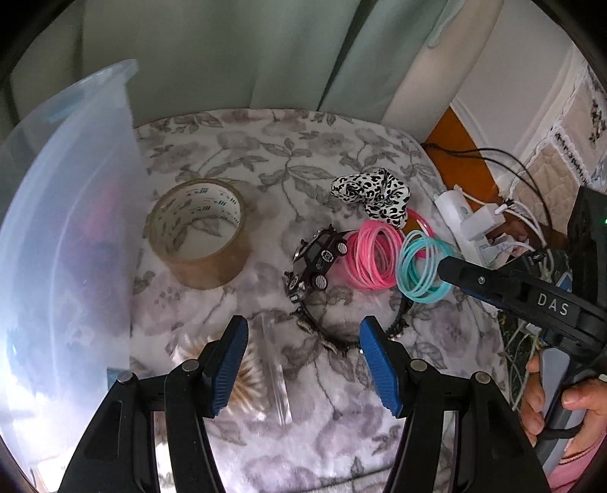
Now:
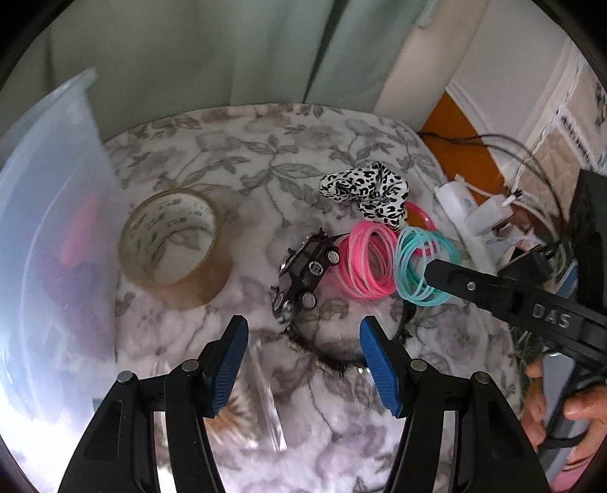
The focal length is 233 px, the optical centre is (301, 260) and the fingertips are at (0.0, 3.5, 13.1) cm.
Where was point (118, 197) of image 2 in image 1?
[140, 184]
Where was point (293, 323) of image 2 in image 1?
[303, 304]
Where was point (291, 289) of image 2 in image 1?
[305, 272]
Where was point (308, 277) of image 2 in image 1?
[320, 263]
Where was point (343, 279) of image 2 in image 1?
[350, 270]
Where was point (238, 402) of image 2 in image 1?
[251, 372]
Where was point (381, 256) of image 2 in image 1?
[383, 253]
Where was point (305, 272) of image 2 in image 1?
[318, 258]
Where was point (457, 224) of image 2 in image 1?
[453, 229]
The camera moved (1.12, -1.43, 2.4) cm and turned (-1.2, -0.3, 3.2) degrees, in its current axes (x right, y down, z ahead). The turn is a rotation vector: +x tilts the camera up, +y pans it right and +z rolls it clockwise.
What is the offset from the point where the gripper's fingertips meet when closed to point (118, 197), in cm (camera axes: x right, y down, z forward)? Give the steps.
Same point in image 1: (140, 184)
Lens distortion: too large to triangulate
Depth by eye ≈ 17.6 cm
Right of the camera ≈ -18.7 cm
Down from the camera ≈ -6.4 cm
From the fingertips = (right, down, depth) - fingertips = (-18.7, -6.4, 17.6) - (0.0, 3.5, 13.1) = (-18.7, -9.9, 4.5) cm
Between the fingers? no
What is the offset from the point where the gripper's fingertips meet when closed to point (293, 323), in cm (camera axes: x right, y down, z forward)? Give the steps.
Same point in image 1: (303, 304)
Lens distortion: small
Without the rotation = (303, 304) rotated by (1.2, 0.3, -3.2) degrees = (307, 299)
Parallax in y = 299 - 323 = -24 px
Pixels from centre = 299 - 260 = 39 px
Depth = (focal length × move down - pixels from centre × move ahead) / parallax = (233 × (-1.43) - 39 × 2.4) / (-24) = (-333.19 - 93.6) / (-24) = -426.79 / (-24) = 17.8 cm
Right of the camera ≈ -0.6 cm
Down from the camera ≈ 5.0 cm
From the fingertips = (right, down, depth) - fingertips = (-0.6, 5.0, 17.8) - (0.0, 3.5, 13.1) = (-0.6, 1.5, 4.7) cm
Between the fingers? no
